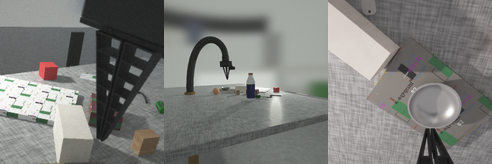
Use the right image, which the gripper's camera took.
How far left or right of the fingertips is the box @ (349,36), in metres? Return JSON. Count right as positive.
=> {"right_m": -0.092}
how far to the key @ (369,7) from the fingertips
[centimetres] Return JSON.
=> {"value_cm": 19.2}
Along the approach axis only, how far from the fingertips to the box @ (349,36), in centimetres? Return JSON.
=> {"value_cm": 6.5}
